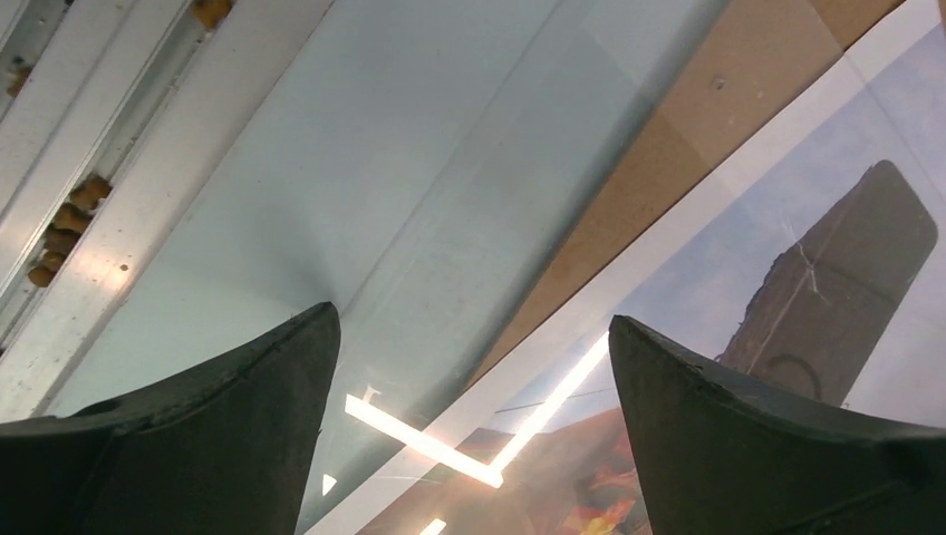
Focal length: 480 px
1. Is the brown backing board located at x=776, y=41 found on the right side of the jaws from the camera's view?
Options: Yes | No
Yes
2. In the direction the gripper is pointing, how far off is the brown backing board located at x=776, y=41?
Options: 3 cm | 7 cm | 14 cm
7 cm
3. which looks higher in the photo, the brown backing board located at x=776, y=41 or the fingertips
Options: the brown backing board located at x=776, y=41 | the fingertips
the brown backing board located at x=776, y=41
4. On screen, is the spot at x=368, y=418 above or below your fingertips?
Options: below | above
below
